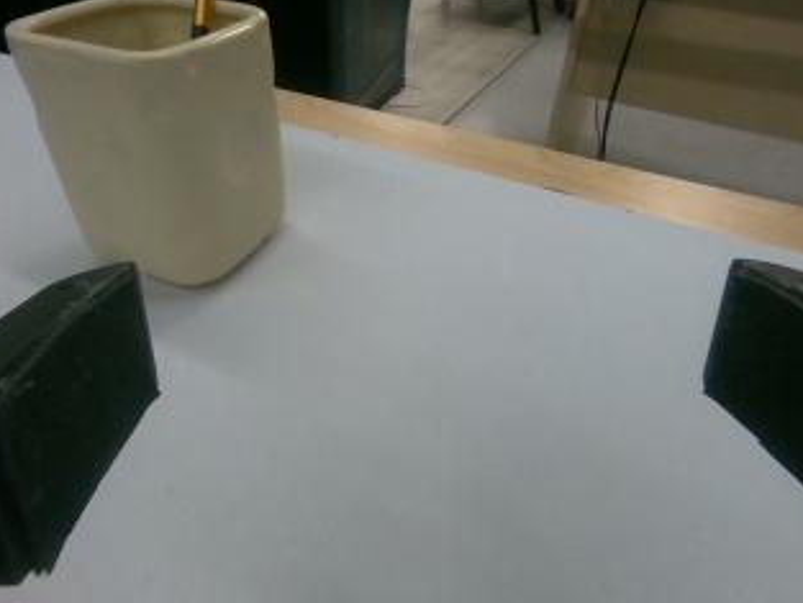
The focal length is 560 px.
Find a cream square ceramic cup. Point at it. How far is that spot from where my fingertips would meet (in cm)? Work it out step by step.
Where the fingertips would meet: at (433, 327), depth: about 11.2 cm
Cream square ceramic cup: at (152, 101), depth: about 20.1 cm
Ahead = object depth - fingertip depth = 20.1 - 11.2 = 8.9 cm
Right of the fingertips: about -9.4 cm
Down from the fingertips: about -7.6 cm
Total distance = sqrt(ahead^2 + right^2 + down^2) = sqrt(8.9^2 + (-9.4)^2 + (-7.6)^2) = 15.0 cm
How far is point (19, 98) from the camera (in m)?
0.43
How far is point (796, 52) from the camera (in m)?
1.17
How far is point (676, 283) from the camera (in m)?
0.28
